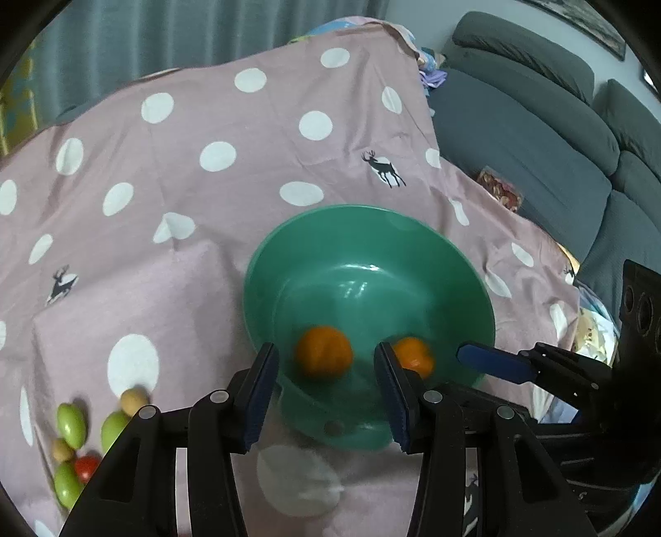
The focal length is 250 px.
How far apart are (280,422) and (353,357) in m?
0.095

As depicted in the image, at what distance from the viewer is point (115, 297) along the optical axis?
0.669ft

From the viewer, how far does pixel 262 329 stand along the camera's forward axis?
188mm

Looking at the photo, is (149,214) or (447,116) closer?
(149,214)

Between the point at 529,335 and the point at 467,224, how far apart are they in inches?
10.08

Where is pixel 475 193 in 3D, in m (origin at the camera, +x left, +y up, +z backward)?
(-0.348, 0.210, -0.505)

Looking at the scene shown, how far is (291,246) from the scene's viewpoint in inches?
9.10

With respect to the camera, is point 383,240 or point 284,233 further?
point 383,240

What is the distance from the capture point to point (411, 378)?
8.9cm

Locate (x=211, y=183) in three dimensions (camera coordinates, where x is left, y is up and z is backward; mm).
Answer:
(193, 162, -366)

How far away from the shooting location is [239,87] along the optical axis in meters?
0.383

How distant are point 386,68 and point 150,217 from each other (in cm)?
55.8

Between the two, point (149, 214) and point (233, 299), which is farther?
point (149, 214)

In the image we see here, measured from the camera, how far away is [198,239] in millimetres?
265

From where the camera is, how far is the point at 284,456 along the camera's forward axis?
14.5 cm

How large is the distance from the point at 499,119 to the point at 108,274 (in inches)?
34.83

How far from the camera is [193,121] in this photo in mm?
364

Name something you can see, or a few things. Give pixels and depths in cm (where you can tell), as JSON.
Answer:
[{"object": "grey sofa", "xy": [537, 124]}, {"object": "green bowl", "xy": [413, 244], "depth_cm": 25.6}]
